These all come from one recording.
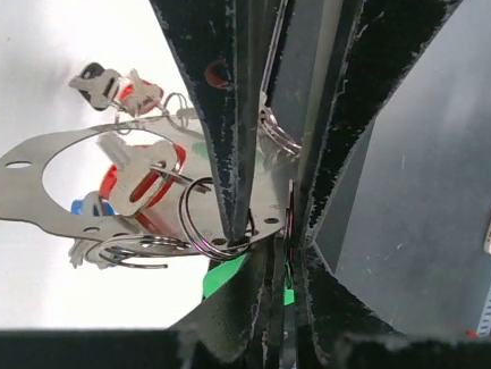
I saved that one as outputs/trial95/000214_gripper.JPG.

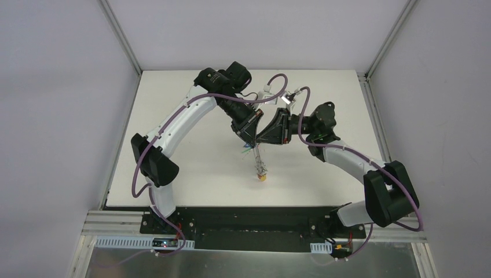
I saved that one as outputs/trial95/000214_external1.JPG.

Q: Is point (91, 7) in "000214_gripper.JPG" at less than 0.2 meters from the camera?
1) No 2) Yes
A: 1) No
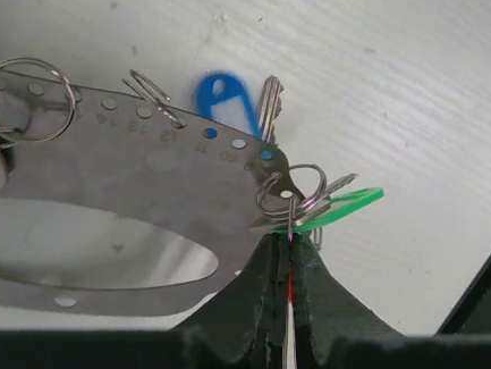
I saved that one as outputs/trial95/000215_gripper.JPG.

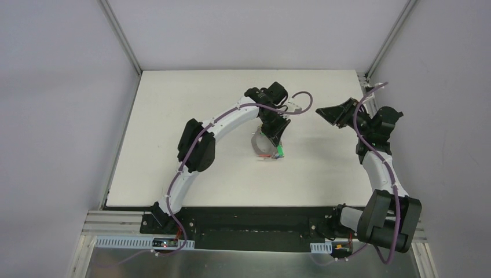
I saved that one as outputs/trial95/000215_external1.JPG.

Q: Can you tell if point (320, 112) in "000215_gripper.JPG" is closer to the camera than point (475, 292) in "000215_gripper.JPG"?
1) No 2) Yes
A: 2) Yes
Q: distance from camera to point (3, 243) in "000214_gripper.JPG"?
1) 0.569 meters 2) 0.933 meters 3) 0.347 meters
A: 3) 0.347 meters
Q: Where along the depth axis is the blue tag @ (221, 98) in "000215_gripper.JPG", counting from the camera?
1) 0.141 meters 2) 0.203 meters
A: 2) 0.203 meters
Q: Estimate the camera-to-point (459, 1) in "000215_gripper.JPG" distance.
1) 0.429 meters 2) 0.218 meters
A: 2) 0.218 meters
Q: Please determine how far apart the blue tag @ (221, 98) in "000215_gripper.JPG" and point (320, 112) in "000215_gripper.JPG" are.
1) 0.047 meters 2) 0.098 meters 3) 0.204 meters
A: 1) 0.047 meters
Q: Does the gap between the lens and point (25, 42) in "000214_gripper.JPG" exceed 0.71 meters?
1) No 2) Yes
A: 1) No
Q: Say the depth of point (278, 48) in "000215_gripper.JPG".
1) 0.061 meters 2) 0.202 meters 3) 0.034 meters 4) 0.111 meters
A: 2) 0.202 meters
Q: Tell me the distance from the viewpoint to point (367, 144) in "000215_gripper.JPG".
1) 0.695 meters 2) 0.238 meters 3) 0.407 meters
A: 2) 0.238 meters
